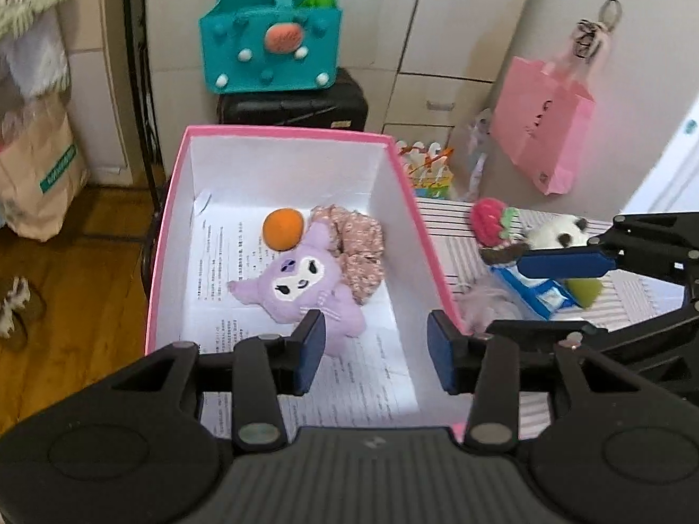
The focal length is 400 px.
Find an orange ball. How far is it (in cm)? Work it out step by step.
Pixel: (284, 228)
Edges: (261, 229), (304, 229)
Size in pixels = 304 - 261 = 43 px
Real size ≈ 4.3 cm
Distance = focal length · real size / size in pixels = 400 · 4.3 / 43 = 40.0 cm
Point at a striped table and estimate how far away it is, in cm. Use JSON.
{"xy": [453, 239], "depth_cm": 47.9}
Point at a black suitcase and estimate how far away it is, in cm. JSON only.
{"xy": [294, 109], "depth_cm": 86.2}
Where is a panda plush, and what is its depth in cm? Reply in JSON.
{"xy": [554, 231], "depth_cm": 44.2}
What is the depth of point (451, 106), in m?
1.258
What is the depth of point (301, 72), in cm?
83.3
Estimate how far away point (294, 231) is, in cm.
38.2
